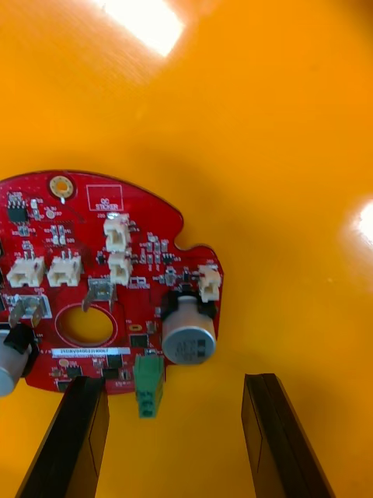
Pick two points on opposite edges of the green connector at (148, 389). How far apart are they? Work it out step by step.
True size ≈ 2.1 cm
Edge pixels: (148, 355), (148, 417)
Size in pixels = 417 - 355 = 62 px
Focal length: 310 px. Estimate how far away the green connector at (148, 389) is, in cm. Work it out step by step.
Distance from the camera = focal length × true size / size in pixels = 310 × 2.1 / 62 = 10.5 cm
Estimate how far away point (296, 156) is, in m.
0.095
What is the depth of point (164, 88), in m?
0.088
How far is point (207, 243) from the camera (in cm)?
10.4
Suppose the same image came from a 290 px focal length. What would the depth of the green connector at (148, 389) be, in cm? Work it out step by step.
Distance from the camera = focal length × true size / size in pixels = 290 × 2.1 / 62 = 9.8 cm
